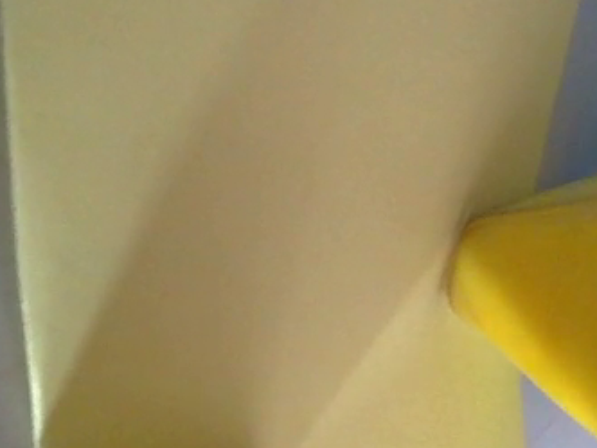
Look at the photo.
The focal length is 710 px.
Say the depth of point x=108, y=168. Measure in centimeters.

6.1 centimeters

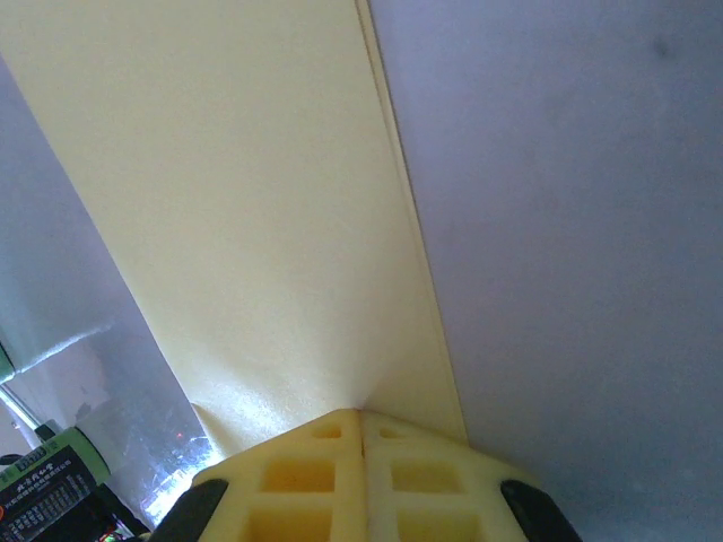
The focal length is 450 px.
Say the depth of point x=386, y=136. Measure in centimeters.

5.6 centimeters

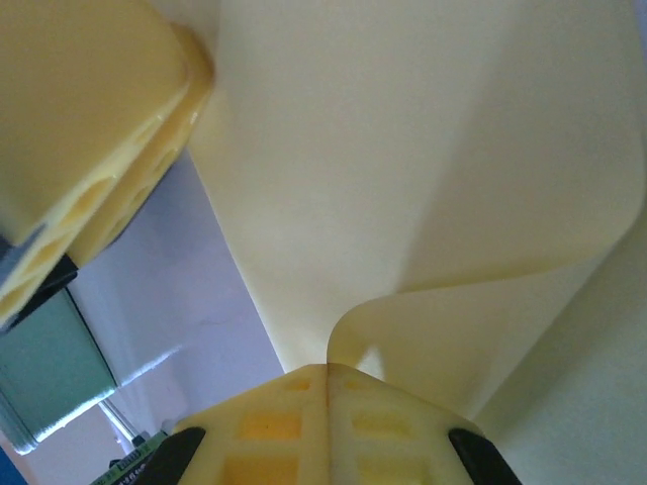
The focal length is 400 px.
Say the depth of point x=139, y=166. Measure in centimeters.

9.1 centimeters

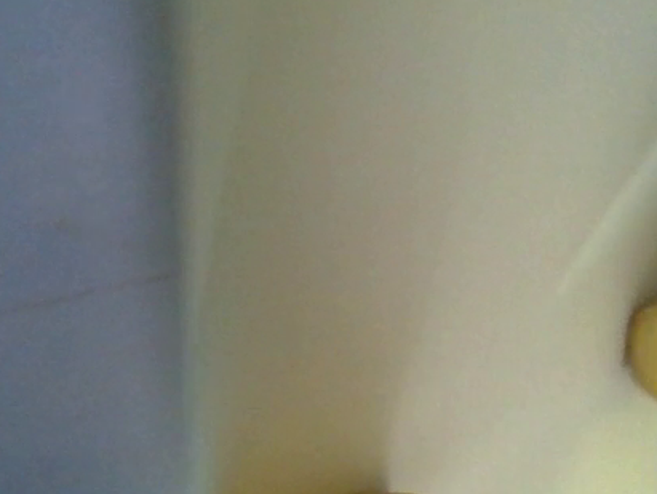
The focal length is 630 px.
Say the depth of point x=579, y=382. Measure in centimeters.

10.7 centimeters

